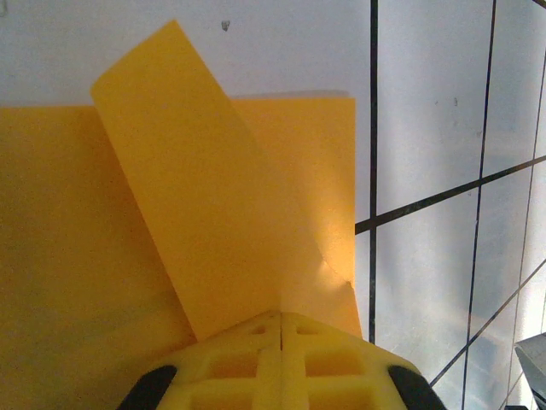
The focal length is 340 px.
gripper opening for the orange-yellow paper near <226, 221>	3.3 cm
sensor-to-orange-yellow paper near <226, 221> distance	7.4 cm
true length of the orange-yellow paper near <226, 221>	6.5 cm
